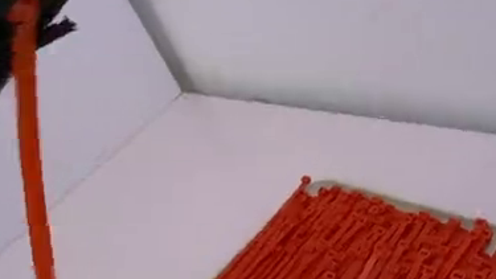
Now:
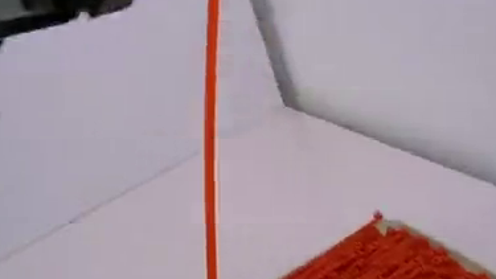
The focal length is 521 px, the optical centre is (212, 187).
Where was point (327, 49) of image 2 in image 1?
[213, 24]
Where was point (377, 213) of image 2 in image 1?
[305, 178]
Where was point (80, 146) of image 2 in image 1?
out of view
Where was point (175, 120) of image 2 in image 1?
[73, 132]
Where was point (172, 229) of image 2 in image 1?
[97, 246]
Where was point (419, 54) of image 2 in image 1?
[307, 9]
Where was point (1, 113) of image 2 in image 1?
out of view
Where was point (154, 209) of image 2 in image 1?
[73, 230]
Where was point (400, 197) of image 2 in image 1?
[321, 156]
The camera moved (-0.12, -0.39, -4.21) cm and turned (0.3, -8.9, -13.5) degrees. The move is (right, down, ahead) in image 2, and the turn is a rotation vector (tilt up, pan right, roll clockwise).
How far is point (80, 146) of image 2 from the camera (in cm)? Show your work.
In image 1: out of view, so can't triangulate
Depth by eye ≈ 82.5 cm
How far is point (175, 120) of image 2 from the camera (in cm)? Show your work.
In image 1: (73, 132)
Lens distortion: small
With the camera's turn undone = (73, 132) rotated by (-0.3, 8.9, 13.5) degrees = (172, 115)
Shift in y = 115 − 120 = -5 px, too small to triangulate
Depth by eye ≈ 87.6 cm
